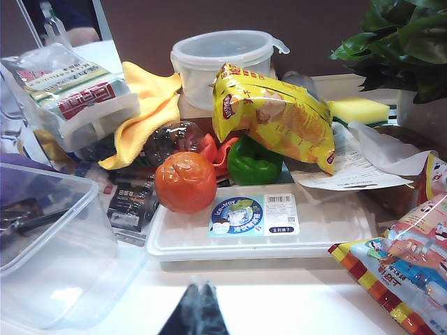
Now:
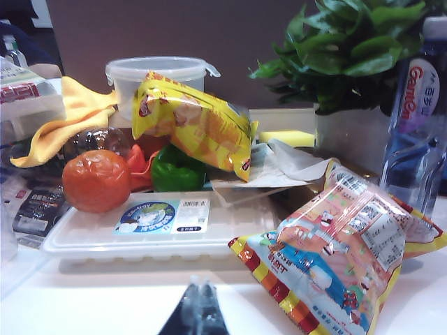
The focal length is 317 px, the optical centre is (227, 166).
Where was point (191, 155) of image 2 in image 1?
[271, 149]
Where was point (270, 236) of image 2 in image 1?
[376, 245]
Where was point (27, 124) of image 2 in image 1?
[106, 124]
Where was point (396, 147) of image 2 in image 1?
out of view
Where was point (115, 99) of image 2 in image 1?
[178, 83]
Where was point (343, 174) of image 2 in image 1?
out of view
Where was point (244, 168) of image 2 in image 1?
[329, 161]
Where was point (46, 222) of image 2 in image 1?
[137, 217]
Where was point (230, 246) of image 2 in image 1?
[330, 252]
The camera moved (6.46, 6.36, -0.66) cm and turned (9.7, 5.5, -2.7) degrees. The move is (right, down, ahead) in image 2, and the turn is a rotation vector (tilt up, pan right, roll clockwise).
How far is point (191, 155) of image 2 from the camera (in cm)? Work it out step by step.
In image 1: (271, 149)
Lens distortion: small
Without the rotation = (271, 149) rotated by (-9.7, -5.5, 2.7) degrees = (240, 204)
Parallax in x = 240 - 191 = 49 px
Pixels from centre = 240 - 227 = 13 px
Depth = (focal length * move right - pixels from centre * move ahead) / parallax = (317 * 6.46 - 13 * (-0.66)) / 49 = (2047.82 - (-8.58)) / 49 = 2056.4 / 49 = 42.0 cm
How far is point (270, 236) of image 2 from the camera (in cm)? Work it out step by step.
In image 1: (376, 245)
Lens distortion: small
Without the rotation = (376, 245) rotated by (-9.7, -5.5, 2.7) degrees = (343, 307)
Parallax in x = 343 - 270 = 73 px
Pixels from centre = 343 - 227 = 116 px
Depth = (focal length * move right - pixels from centre * move ahead) / parallax = (317 * 6.46 - 116 * (-0.66)) / 73 = (2047.82 - (-76.56)) / 73 = 2124.38 / 73 = 29.1 cm
